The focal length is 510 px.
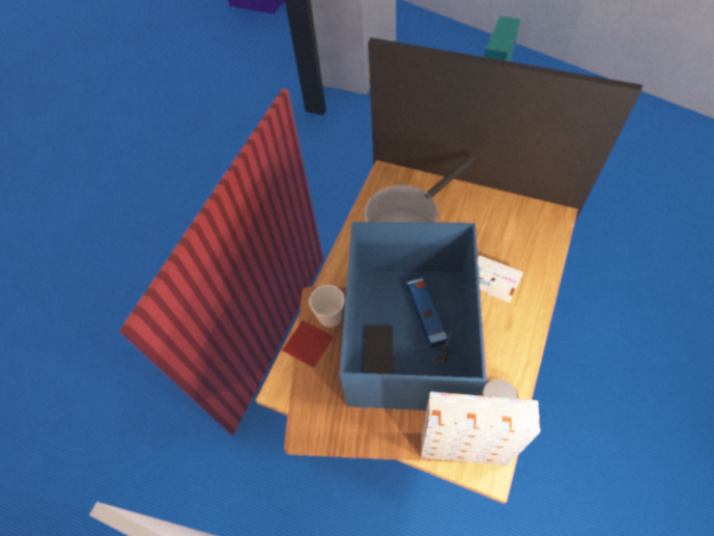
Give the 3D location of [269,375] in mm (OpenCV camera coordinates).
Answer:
(-225, 278, 1306)

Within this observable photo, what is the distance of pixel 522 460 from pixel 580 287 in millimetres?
801

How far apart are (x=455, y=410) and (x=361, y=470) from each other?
108.6cm

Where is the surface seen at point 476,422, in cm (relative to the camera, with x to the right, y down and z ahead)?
(21.3, 27.7, 91.9)

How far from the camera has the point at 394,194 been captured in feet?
4.905

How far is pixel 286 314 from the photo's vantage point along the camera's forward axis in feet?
7.065

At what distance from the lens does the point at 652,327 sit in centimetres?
212.5

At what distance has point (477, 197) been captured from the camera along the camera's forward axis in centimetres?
157.4

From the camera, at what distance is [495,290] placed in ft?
4.478

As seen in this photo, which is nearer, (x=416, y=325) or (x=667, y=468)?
(x=416, y=325)

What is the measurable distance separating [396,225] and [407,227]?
0.096 feet

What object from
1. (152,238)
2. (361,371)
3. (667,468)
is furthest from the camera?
(152,238)

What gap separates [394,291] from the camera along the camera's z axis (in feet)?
4.634

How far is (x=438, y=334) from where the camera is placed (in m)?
1.298

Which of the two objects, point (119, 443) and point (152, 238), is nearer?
point (119, 443)

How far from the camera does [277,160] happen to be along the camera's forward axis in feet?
5.463

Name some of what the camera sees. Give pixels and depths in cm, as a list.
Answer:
- cup [327,305]: 139.3 cm
- tile [308,343]: 134.5 cm
- box [497,279]: 134.2 cm

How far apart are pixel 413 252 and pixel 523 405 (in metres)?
0.543
